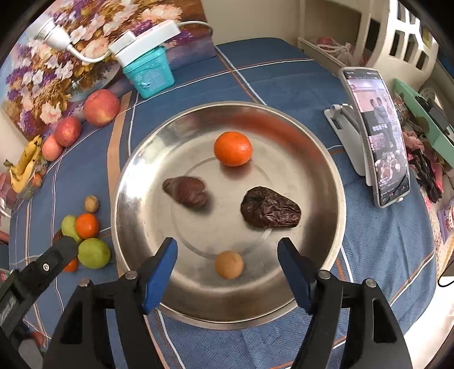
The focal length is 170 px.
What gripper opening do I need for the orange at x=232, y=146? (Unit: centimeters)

about 3.9 centimeters

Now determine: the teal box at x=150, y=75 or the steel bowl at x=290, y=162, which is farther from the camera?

the teal box

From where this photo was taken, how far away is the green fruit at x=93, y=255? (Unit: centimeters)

about 15.0 centimeters

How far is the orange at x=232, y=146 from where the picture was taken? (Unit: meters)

about 0.164 meters

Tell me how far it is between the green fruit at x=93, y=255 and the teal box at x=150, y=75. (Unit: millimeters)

about 293 millimeters

